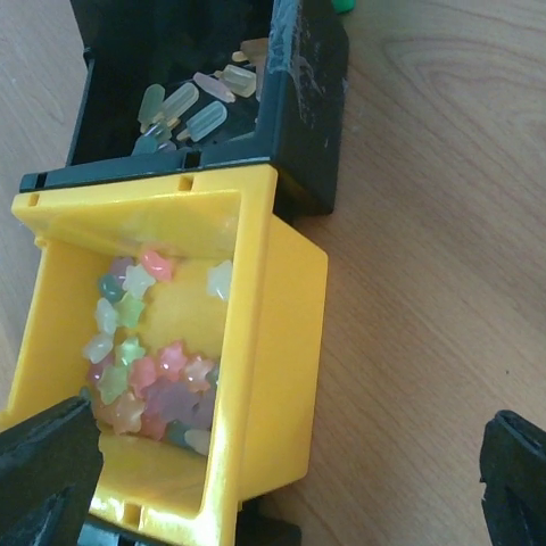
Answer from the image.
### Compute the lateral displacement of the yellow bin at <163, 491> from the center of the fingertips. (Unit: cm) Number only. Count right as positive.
-4.3

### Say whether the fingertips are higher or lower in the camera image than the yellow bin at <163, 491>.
higher

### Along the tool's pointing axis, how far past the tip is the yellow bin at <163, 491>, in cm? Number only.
2.9

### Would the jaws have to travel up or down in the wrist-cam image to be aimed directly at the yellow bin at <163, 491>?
down

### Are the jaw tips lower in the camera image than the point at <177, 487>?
no

